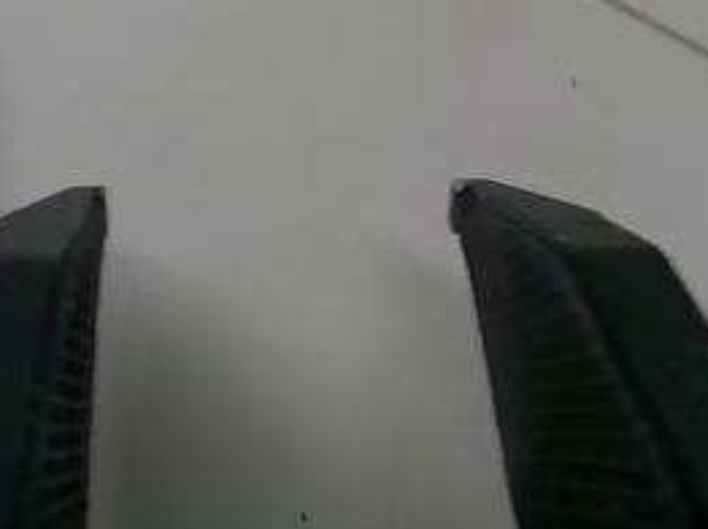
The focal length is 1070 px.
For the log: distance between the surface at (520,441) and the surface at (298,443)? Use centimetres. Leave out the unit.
3
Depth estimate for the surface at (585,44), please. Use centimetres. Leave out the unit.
18
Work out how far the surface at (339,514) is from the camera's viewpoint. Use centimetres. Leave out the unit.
11
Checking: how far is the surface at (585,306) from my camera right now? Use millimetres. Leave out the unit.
76
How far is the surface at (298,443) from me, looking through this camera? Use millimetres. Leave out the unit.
115
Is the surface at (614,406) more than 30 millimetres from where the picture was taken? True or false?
true
